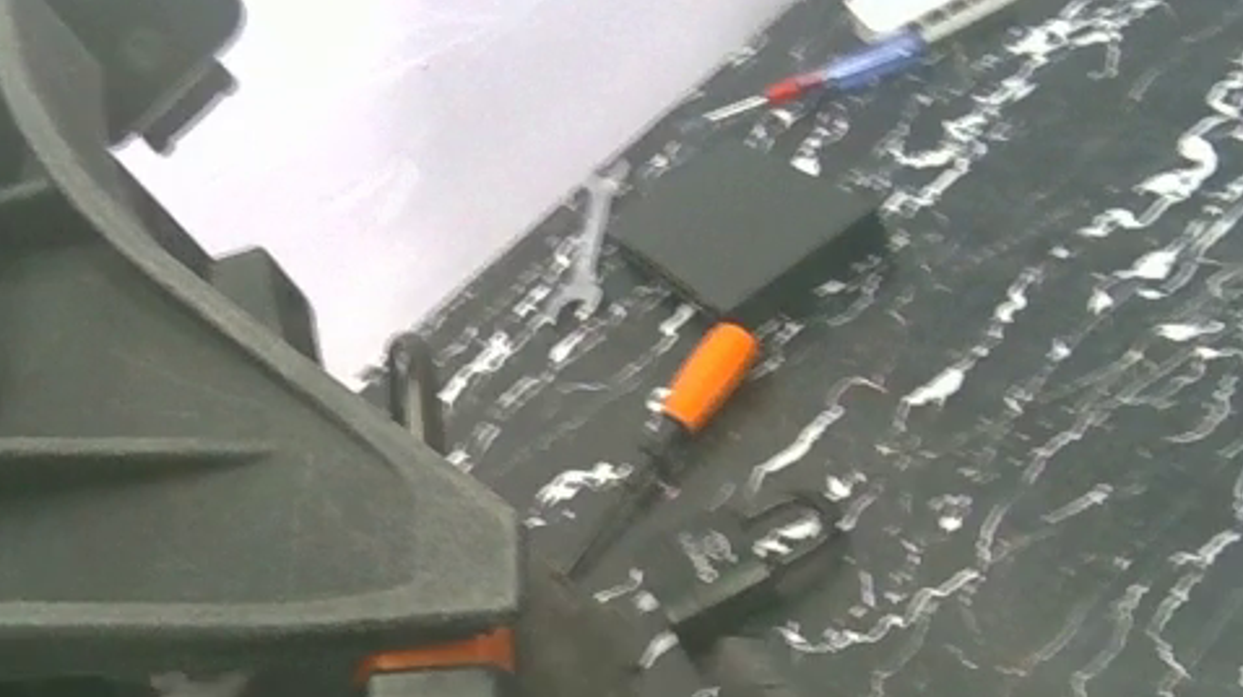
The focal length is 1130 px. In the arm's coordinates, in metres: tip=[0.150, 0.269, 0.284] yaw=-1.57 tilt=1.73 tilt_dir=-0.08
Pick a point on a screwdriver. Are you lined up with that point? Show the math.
Screwdriver: at (724, 355)
Spot straight below the gripper: (457, 649)
Error right in the image ≈ 0.016 m
Error up in the image ≈ 0.386 m
Image right, in the arm's axes = (cos(yaw), sin(yaw)) = (cos(-1.57), sin(-1.57)) = (0.001, -1.000)
Image up, in the arm's axes = (-sin(yaw), cos(yaw)) = (1.000, 0.001)
Move = error right * image right + error up * image up = 0.016 * (0.001, -1.000) + 0.386 * (1.000, 0.001) = (0.386, -0.016) m
New position = tip + move = (0.150, 0.269) + (0.386, -0.016) = (0.536, 0.253) m
Distance to move = sqrt(0.386^2 + (-0.016)^2) = 0.386 m
Lined up (within 0.02 m)? 0.386 >= 0.02, so no
